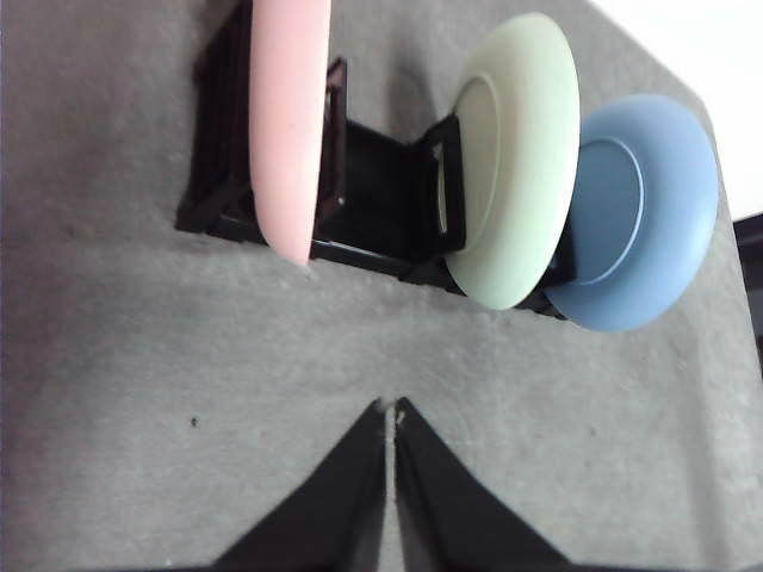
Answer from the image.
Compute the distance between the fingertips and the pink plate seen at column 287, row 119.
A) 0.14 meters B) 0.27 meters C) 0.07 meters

A) 0.14 meters

